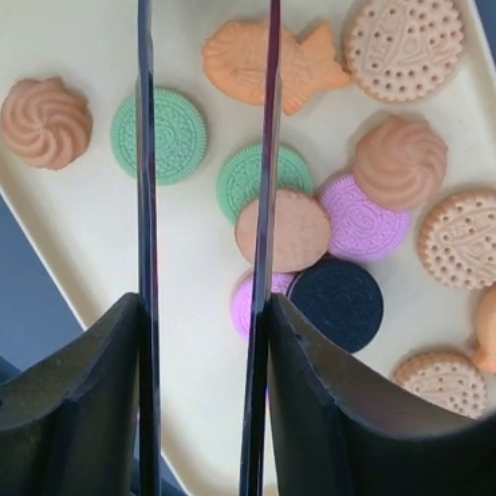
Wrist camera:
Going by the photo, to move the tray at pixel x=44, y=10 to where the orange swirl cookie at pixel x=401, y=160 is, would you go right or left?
Right
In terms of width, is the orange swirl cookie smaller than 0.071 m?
Yep
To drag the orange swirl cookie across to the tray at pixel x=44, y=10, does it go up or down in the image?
Up
